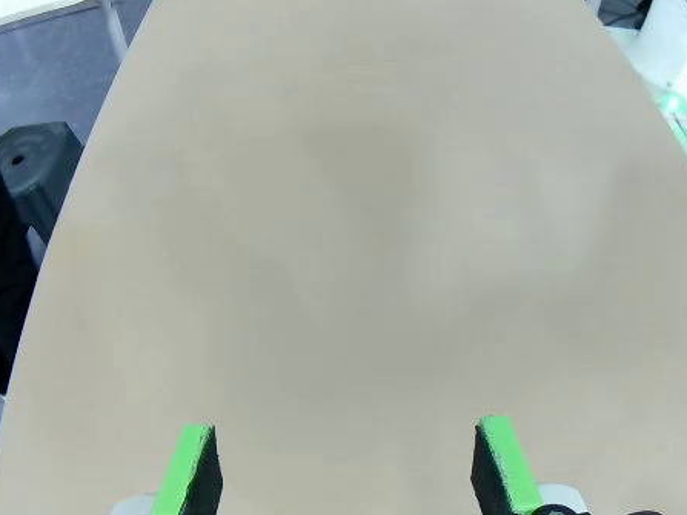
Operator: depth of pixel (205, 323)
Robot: 15.1 in from the camera.
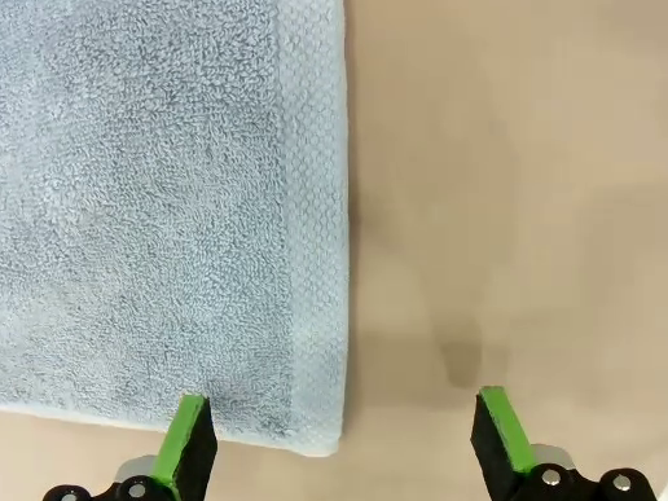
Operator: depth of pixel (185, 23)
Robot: 4.5 in from the camera.
